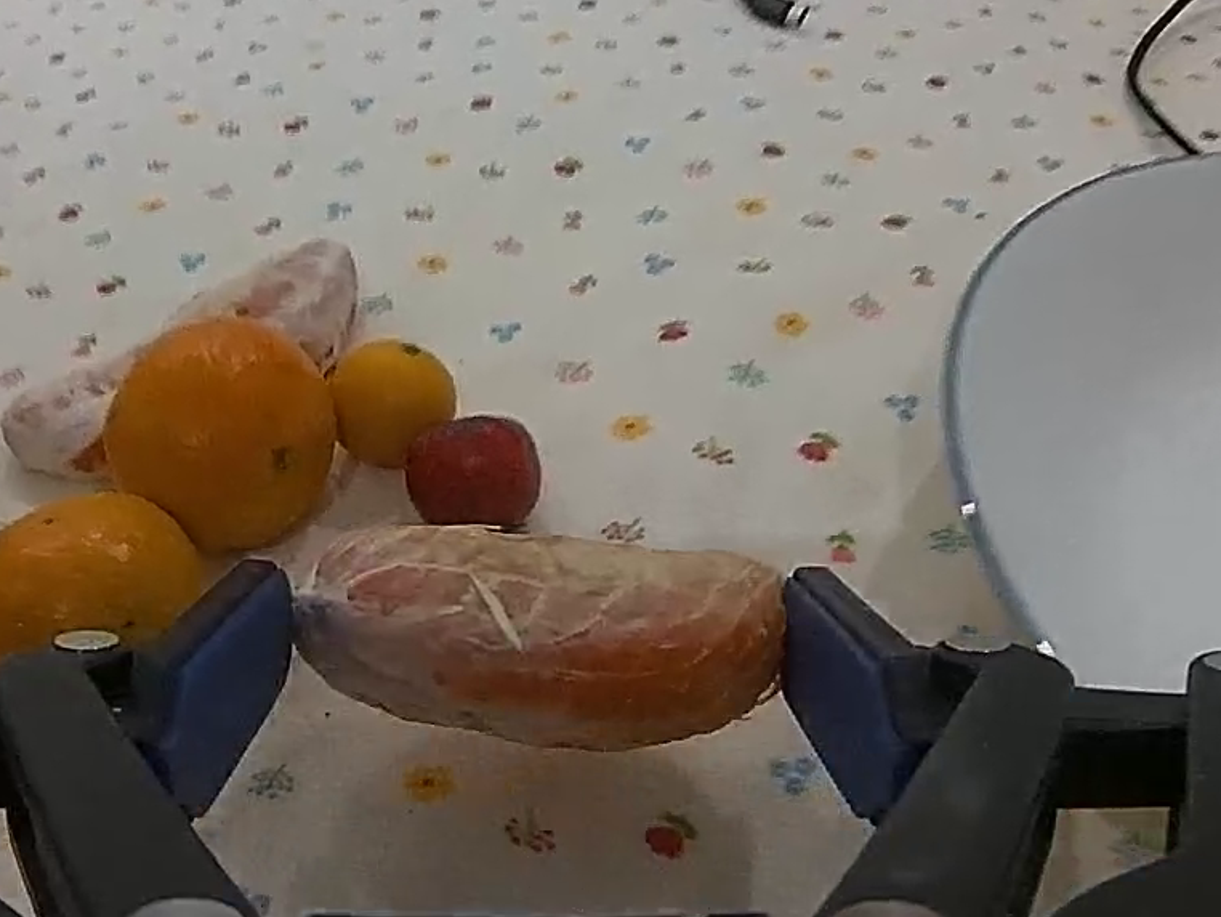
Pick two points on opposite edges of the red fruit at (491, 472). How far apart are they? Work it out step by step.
Real span ~ 2.4 cm
Edges: (404, 472), (540, 472)
Span in pixels = 540 - 404 = 136 px
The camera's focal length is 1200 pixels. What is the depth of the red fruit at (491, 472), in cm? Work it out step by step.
Depth = focal length * real span / span in pixels = 1200 * 2.4 / 136 = 21.2 cm
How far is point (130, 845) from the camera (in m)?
0.064
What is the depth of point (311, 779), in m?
0.175
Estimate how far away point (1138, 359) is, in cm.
22.1
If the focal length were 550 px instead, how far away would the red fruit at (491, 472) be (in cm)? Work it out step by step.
Depth = focal length * real span / span in pixels = 550 * 2.4 / 136 = 9.7 cm
